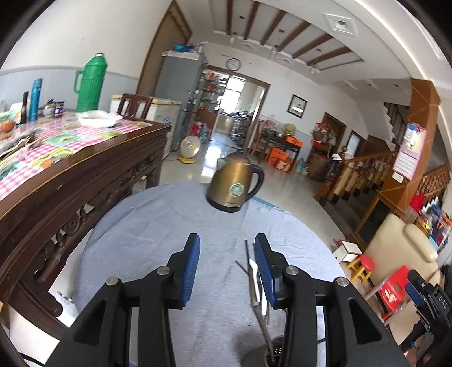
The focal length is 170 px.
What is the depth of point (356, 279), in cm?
130.9
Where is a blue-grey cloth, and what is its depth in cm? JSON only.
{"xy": [135, 240], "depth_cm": 40.6}
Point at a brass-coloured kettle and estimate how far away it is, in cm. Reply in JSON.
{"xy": [228, 192], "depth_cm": 63.9}
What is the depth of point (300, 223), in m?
0.77
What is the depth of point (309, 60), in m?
2.70
